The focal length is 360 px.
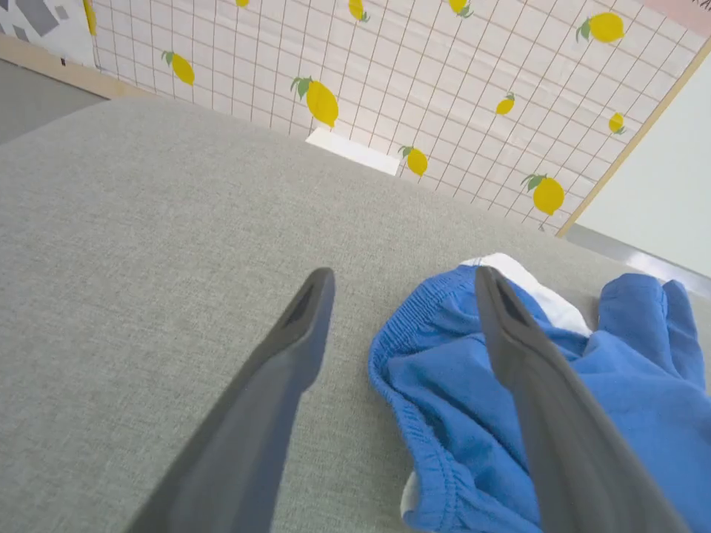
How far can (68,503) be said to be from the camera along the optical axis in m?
0.148

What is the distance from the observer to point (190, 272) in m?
0.234

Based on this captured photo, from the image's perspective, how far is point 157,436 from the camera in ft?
0.556

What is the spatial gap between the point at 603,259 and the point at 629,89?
0.520 m

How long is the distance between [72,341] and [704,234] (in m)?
1.450

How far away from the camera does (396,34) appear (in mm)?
715

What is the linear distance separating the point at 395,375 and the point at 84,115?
1.209 ft

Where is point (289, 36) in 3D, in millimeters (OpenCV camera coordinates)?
(-143, -495, 771)

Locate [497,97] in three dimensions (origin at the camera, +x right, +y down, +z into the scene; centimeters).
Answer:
(30.4, -36.6, 74.2)

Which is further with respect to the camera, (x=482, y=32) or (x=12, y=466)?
(x=482, y=32)

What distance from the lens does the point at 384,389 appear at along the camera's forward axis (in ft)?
0.622

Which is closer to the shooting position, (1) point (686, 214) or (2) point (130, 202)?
(2) point (130, 202)

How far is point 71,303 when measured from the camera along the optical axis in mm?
204

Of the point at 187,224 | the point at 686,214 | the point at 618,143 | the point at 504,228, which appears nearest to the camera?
the point at 187,224

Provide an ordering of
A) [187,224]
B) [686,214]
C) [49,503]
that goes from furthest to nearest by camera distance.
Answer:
[686,214]
[187,224]
[49,503]

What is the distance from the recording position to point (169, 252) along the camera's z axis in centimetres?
24.1

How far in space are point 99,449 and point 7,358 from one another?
6.6 centimetres

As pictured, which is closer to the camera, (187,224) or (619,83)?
(187,224)

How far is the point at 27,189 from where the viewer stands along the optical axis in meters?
0.259

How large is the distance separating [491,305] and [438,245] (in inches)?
8.83

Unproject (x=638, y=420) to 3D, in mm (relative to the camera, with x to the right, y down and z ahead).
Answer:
(145, 80, 173)

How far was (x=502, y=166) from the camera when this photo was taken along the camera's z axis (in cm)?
83.9

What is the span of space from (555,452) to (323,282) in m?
0.069
